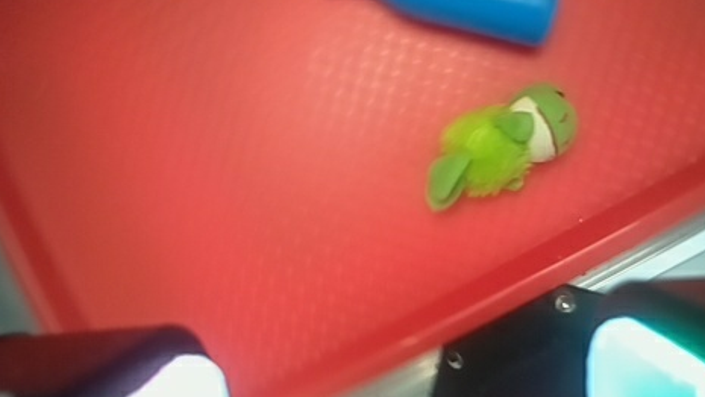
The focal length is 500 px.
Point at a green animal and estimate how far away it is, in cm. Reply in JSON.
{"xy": [491, 146], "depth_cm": 20.8}
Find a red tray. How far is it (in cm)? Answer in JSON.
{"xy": [199, 126], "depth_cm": 25.8}
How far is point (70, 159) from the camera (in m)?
0.27
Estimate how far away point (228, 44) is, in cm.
25.5
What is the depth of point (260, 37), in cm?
25.3
